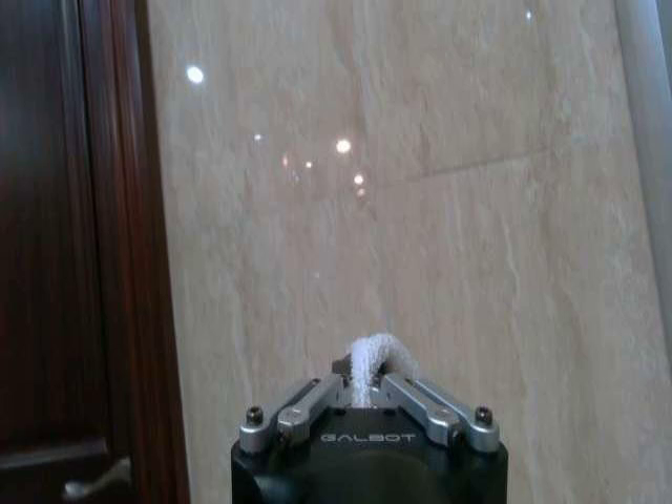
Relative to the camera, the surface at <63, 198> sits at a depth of 53 centimeters.
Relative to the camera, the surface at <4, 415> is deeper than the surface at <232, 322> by 14 centimeters.
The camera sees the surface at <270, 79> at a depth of 39 centimeters.
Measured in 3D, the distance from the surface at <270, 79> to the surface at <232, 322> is 21 centimeters.
